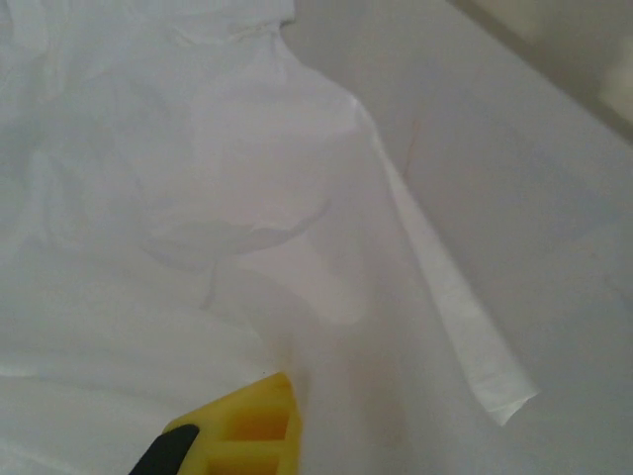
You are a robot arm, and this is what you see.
Give me the range from the camera to point (126, 418). Roughly is fine. Answer: 24 cm
Would you say point (422, 36) or point (550, 419) is farther from the camera? Answer: point (422, 36)
Measure the straight-line distance from point (550, 419) to point (49, 37). Roughly is fine. Answer: 52 cm
Which of point (49, 37) and point (589, 59) is the camera farther from? Answer: point (589, 59)
Would point (138, 341) be more than 44 cm from the camera in this shot? (Y/N) Answer: N
If I'm looking through this camera, how far away is point (435, 293)? Roughly is fine. Answer: 32 cm
Could you tell me how far apart point (126, 418) and point (422, 36) really are? Roughly is fine. Answer: 47 cm
